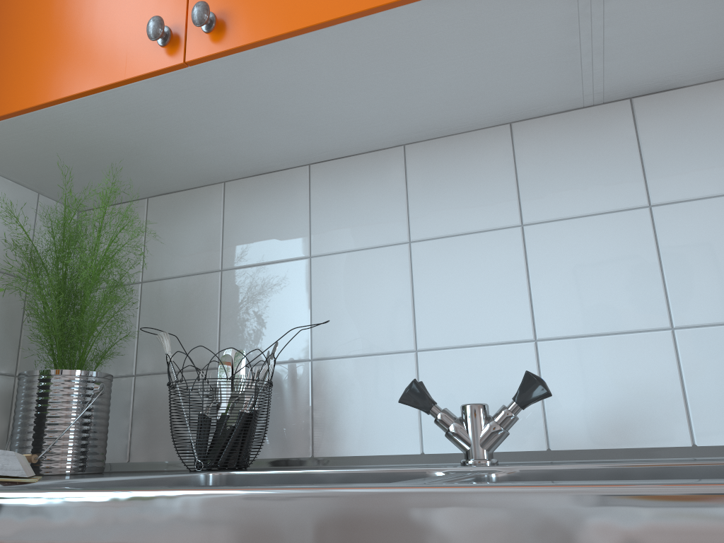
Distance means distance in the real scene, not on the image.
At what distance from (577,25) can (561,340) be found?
0.44 meters

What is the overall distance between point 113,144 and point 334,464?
2.18 ft

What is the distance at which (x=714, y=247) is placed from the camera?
2.93 feet

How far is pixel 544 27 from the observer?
825 mm

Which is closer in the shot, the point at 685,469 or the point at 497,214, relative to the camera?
the point at 685,469

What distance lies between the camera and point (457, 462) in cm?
93

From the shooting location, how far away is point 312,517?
1.05 feet

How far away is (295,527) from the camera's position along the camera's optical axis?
321 millimetres

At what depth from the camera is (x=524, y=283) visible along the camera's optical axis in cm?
98

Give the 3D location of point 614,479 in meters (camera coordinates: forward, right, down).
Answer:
(0.71, 0.31, 0.24)

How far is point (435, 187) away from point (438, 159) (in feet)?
0.17

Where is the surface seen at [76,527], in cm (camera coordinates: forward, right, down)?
(37, -16, 16)

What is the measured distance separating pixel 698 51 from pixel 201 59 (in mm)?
699

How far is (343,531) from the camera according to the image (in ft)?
1.02

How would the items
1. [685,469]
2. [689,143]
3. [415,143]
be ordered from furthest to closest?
[415,143] → [689,143] → [685,469]

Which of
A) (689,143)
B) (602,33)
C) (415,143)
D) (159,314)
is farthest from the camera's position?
(159,314)

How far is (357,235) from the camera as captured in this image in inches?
43.7

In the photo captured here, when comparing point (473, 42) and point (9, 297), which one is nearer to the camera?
point (473, 42)

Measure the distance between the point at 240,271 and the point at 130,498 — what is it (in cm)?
83

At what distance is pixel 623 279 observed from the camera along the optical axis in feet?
3.04

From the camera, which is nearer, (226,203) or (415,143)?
(415,143)

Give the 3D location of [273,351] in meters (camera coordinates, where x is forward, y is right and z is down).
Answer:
(1.03, -0.11, 0.14)

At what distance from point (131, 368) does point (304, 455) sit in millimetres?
405
